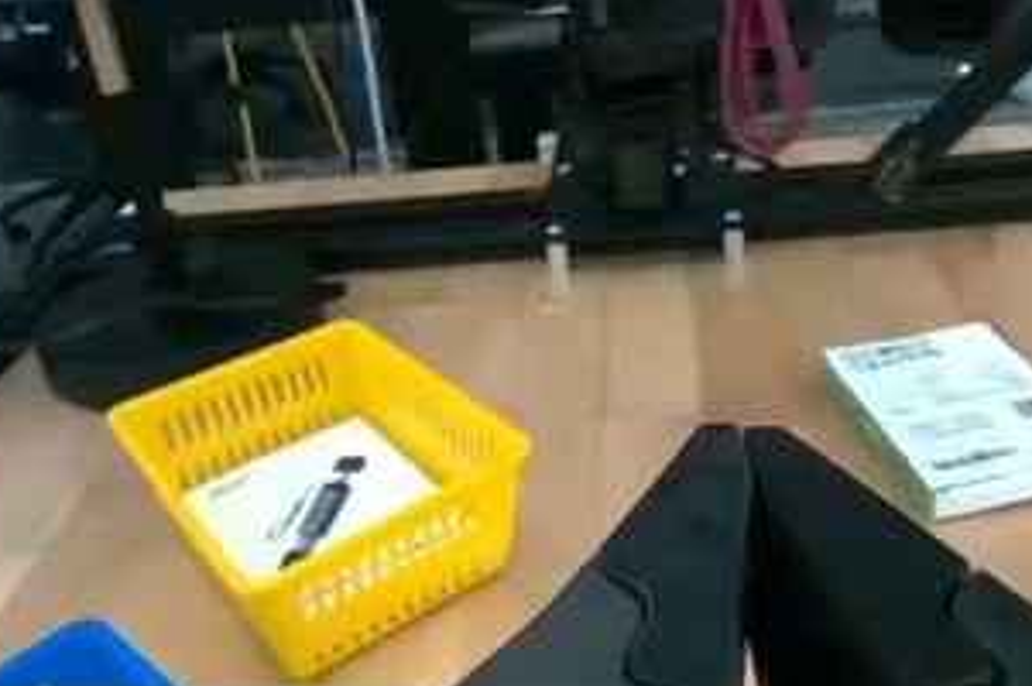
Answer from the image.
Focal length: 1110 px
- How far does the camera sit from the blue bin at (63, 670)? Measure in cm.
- 33 centimetres, roughly.
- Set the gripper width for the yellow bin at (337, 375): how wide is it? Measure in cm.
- Somewhere near 12 centimetres.
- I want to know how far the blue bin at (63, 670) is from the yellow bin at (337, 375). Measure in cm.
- Estimated: 19 centimetres.
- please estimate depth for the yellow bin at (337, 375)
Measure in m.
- Somewhere near 0.50 metres.
